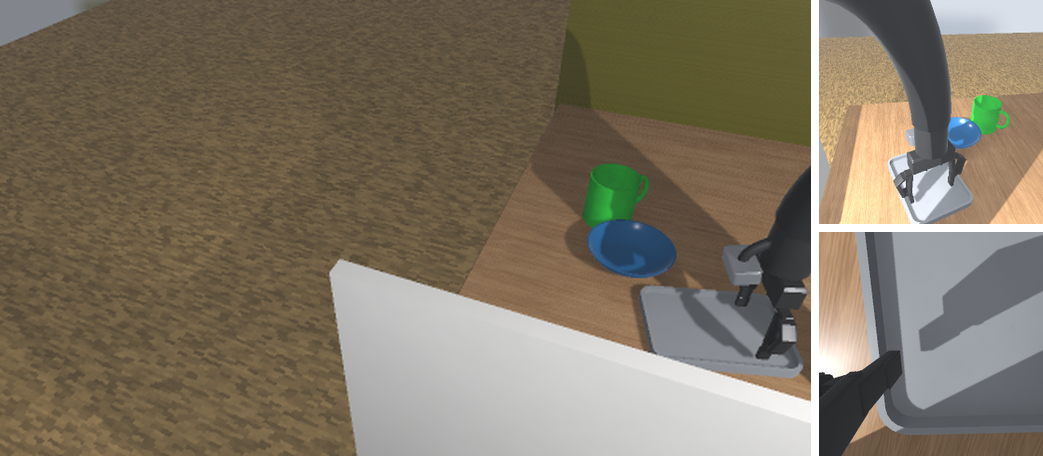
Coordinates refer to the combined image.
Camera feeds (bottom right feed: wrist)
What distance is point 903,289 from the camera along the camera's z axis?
5.35 inches

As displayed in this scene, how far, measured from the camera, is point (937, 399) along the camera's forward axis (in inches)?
6.27

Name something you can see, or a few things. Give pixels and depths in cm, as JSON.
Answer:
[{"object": "tray", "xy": [985, 248], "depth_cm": 11.6}]

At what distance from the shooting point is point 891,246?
128mm

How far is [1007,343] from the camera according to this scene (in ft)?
0.44

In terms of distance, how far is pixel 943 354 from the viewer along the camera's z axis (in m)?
0.15

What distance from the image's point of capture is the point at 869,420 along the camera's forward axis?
0.587ft
